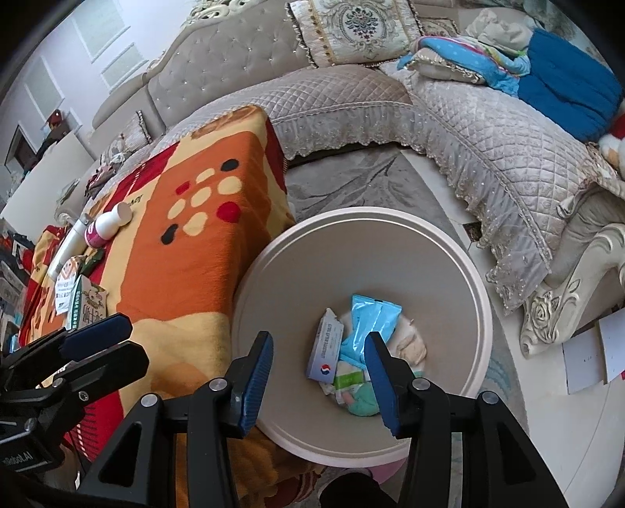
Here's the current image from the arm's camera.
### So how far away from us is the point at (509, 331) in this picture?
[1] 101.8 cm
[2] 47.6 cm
2

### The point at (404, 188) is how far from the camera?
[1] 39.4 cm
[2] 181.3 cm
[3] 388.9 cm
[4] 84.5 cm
4

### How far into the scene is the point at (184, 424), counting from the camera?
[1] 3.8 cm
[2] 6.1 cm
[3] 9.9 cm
2

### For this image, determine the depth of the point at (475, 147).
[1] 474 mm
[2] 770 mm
1

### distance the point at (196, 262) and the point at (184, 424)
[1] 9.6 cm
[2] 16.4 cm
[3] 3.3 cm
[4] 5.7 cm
2

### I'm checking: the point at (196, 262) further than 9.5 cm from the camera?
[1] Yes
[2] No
1

